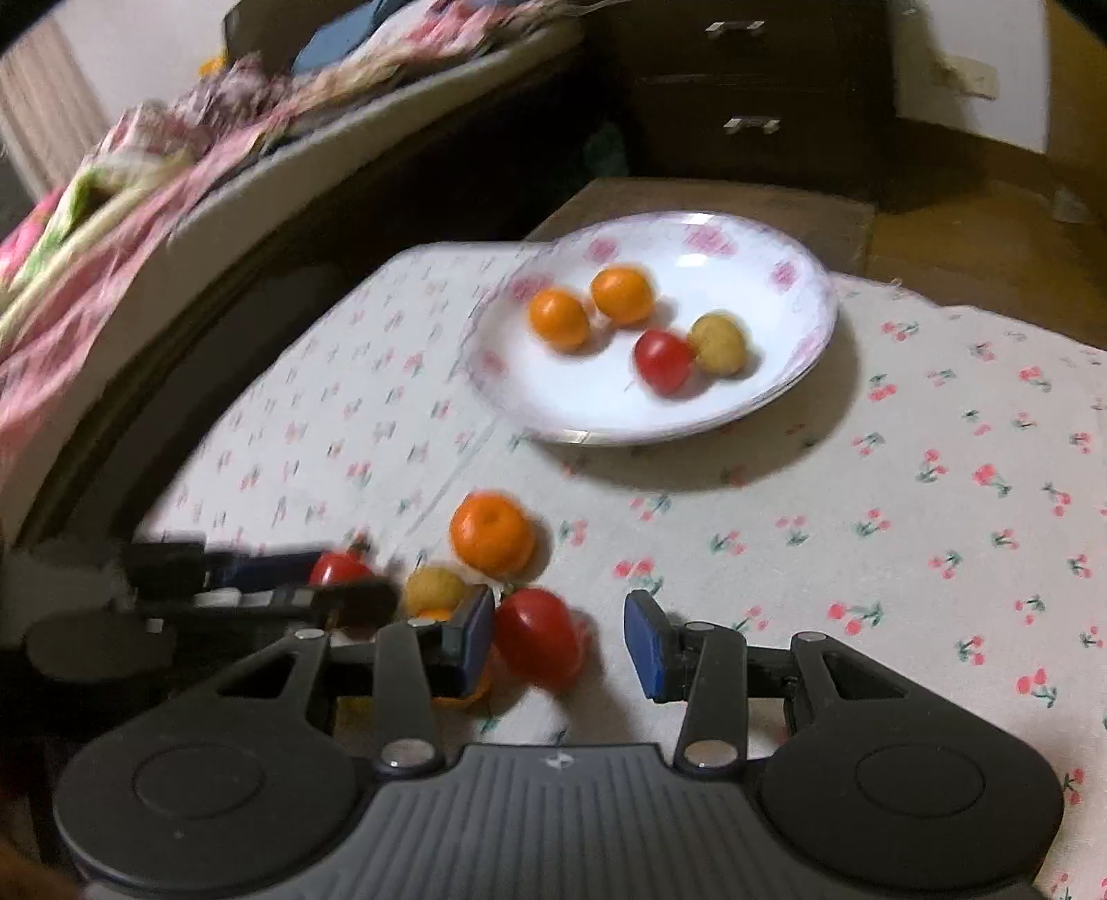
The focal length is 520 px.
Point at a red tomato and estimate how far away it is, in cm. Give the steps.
Pixel: (663, 357)
Endpoints: (639, 336), (685, 381)
Size in the image = √((685 − 639)² + (381 − 336)²) = 64 px
Physical size ≈ 2.8 cm
Depth = focal length × physical size ÷ size in the image = 520 × 2.8 ÷ 64 = 22.8 cm
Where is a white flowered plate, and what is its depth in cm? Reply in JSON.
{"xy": [705, 260], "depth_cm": 27.6}
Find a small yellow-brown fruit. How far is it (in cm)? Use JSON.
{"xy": [717, 338], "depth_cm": 21.4}
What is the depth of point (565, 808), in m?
0.048
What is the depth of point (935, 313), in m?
0.213
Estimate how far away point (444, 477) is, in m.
0.247
